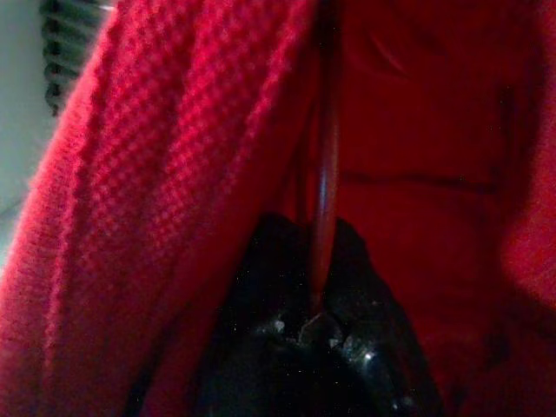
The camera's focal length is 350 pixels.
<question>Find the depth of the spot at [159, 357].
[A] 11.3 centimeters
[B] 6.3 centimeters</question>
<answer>B</answer>
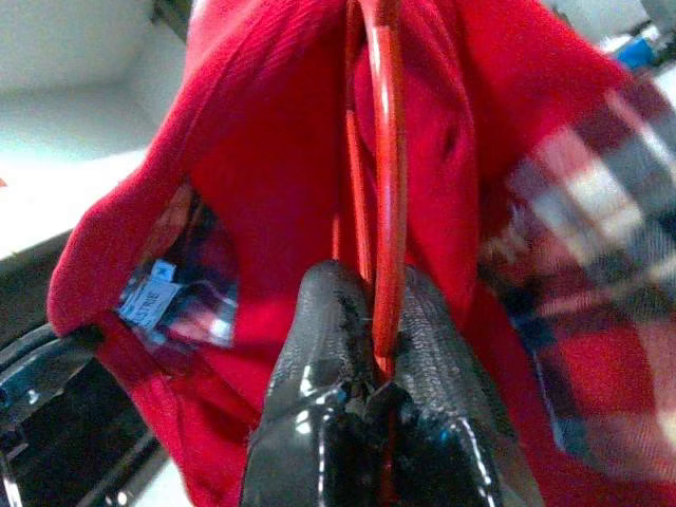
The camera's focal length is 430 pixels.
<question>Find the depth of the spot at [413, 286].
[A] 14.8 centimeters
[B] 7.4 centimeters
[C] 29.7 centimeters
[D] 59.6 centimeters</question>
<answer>B</answer>
